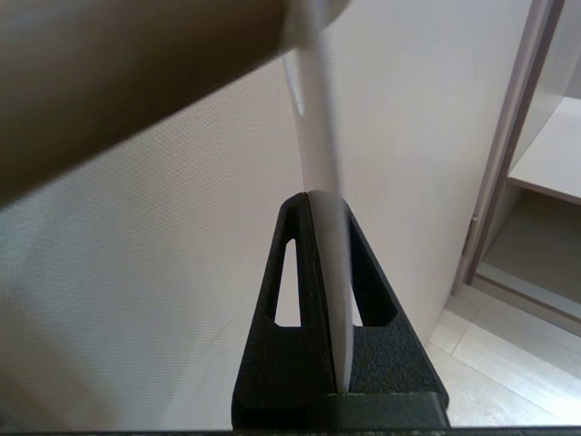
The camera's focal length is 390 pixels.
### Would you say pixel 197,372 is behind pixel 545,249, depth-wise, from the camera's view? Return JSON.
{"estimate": false}

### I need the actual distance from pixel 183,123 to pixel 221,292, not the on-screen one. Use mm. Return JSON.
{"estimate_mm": 104}

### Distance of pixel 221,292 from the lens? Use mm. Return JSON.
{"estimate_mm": 231}

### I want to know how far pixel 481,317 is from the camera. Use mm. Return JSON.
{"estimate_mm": 1082}

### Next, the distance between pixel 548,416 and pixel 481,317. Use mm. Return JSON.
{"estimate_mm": 267}

